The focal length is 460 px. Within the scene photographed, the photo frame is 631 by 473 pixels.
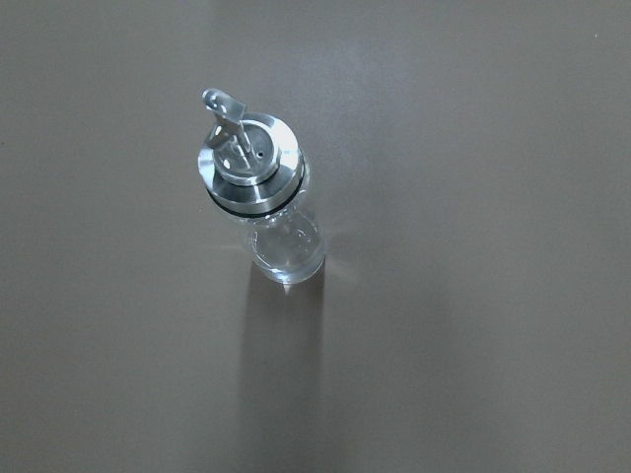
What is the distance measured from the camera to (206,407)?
349 millimetres

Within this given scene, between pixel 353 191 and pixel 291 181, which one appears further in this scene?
pixel 353 191

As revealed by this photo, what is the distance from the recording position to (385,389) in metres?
0.348

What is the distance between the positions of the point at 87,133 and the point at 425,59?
324mm

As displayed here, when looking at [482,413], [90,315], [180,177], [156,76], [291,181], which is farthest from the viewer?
[156,76]

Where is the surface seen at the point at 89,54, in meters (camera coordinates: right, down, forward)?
(-0.224, -0.178, 0.448)

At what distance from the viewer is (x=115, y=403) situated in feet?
1.157

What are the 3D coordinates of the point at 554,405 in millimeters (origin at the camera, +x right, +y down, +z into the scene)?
(178, 127, 340)

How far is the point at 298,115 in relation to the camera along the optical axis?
420 millimetres

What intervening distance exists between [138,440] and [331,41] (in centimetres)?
38.7

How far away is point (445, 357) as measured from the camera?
13.90 inches

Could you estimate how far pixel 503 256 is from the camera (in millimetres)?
374

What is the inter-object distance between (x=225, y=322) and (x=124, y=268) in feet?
0.325

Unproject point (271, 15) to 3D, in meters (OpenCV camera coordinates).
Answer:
(-0.045, -0.219, 0.454)

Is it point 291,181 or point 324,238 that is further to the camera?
point 324,238

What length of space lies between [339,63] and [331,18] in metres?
0.053

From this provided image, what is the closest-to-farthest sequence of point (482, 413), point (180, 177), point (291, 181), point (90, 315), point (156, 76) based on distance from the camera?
point (291, 181)
point (482, 413)
point (90, 315)
point (180, 177)
point (156, 76)

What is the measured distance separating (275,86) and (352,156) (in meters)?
0.102

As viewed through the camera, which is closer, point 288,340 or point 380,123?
point 288,340

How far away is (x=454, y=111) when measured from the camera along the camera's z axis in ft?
1.358

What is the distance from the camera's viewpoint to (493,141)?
1.325 feet

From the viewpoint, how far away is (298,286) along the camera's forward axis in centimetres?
37.4

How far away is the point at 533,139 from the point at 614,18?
0.160m
